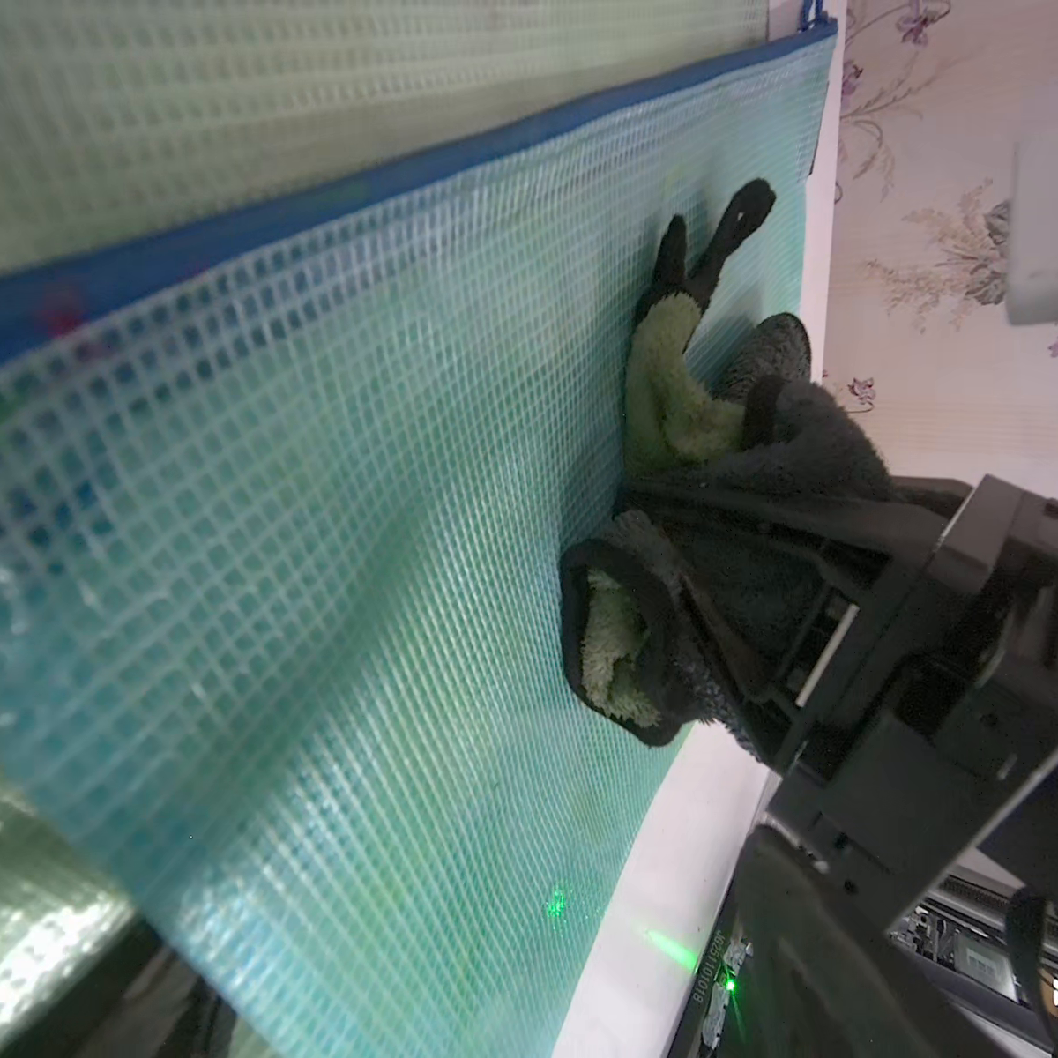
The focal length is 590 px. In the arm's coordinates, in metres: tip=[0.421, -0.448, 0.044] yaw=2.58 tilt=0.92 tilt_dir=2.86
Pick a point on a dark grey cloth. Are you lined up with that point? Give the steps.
Dark grey cloth: pixel (793, 476)
Where the gripper would land if lowered straight down: (392, 784)
Gap right in the image ~ 0.097 m
Gap up in the image ~ 0.045 m
Image right, in the arm's axes = (cos(yaw), sin(yaw)) = (cos(2.58), sin(2.58)) = (-0.846, 0.533)
Image up, in the arm's axes = (-sin(yaw), cos(yaw)) = (-0.533, -0.846)
Move = gap right * image right + gap up * image up = 0.097 * (-0.846, 0.533) + 0.045 * (-0.533, -0.846) = (-0.106, 0.014) m
New position = tip + move = (0.421, -0.448) + (-0.106, 0.014) = (0.315, -0.434) m
Length of the move = sqrt((-0.106)**2 + 0.014**2) = 0.107 m
Lined up (within 0.02 m)? 0.107 >= 0.02, so no
